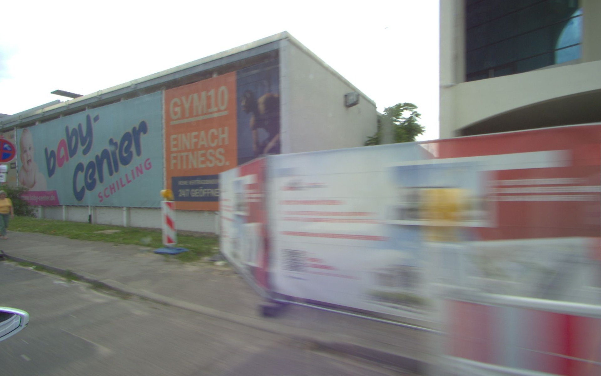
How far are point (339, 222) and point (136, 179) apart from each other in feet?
55.9

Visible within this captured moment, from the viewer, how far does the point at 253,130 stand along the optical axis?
43.6 feet

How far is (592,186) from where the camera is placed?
2.39m

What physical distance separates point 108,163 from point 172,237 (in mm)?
14236

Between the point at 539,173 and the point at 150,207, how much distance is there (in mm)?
18105

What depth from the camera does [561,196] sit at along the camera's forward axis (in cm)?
248

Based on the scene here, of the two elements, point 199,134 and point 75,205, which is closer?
point 199,134

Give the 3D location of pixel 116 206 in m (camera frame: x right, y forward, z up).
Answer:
(-11.44, 19.08, -0.74)

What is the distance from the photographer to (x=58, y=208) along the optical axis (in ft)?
75.5

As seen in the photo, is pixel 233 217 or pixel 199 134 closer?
pixel 233 217

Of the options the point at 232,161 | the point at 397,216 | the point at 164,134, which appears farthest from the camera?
the point at 164,134

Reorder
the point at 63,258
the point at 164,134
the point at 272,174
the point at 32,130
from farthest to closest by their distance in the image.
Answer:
1. the point at 32,130
2. the point at 164,134
3. the point at 63,258
4. the point at 272,174

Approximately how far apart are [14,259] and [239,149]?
8.20m

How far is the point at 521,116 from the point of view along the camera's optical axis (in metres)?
11.6

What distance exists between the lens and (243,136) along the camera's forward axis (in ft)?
44.3

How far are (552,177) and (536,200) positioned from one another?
21 centimetres

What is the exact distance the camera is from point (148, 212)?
17437 mm

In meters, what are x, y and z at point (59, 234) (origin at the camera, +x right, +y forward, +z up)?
(-8.36, 10.63, -1.35)

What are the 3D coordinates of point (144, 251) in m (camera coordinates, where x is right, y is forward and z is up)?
(-3.94, 7.74, -1.40)

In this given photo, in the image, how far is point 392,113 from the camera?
190 inches

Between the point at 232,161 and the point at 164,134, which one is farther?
the point at 164,134

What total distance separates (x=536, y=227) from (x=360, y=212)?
1546 millimetres

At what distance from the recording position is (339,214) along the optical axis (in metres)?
3.50
